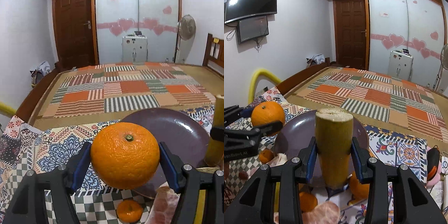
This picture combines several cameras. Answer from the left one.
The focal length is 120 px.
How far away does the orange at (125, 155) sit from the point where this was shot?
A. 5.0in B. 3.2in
B
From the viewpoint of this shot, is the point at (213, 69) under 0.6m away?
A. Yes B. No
B
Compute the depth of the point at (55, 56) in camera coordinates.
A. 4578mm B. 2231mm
B
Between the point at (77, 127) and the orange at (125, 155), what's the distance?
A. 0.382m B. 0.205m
B
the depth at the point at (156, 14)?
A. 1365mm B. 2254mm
A
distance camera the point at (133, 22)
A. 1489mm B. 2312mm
A
